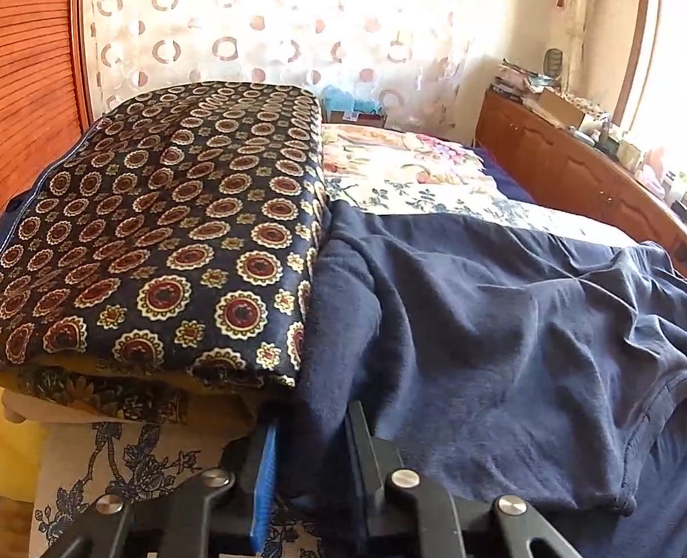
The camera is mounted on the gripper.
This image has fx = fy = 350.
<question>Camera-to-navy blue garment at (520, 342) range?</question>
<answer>0.165 m</answer>
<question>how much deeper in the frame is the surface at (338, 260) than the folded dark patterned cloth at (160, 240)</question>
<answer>0.044 m</answer>
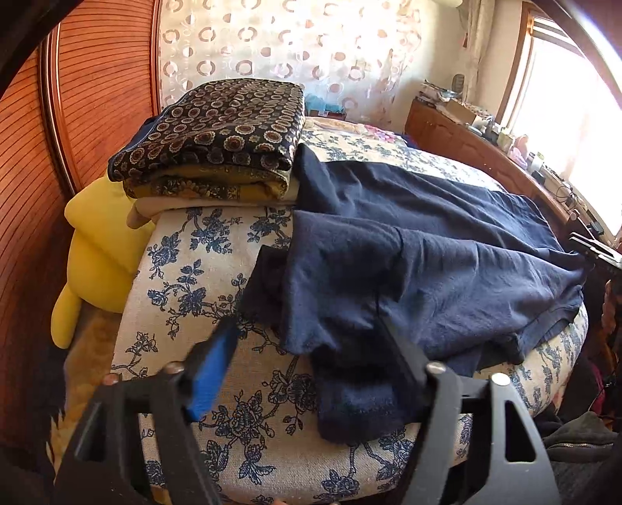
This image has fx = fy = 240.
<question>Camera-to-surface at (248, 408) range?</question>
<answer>0.108 m</answer>
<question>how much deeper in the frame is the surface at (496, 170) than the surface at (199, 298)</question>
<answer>0.947 m</answer>
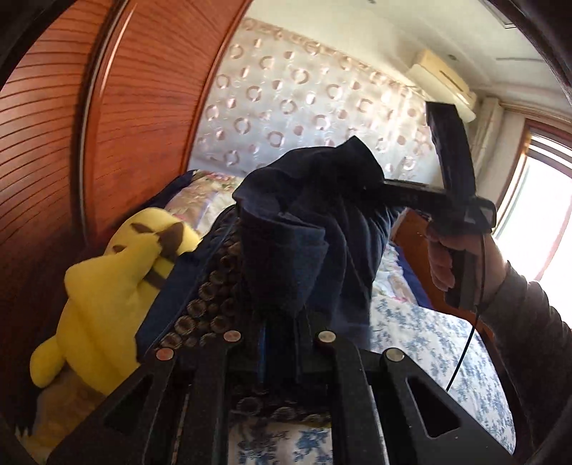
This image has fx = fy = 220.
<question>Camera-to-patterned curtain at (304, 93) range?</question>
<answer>1.551 m</answer>
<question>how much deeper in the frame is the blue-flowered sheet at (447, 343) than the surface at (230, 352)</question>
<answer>0.243 m</answer>
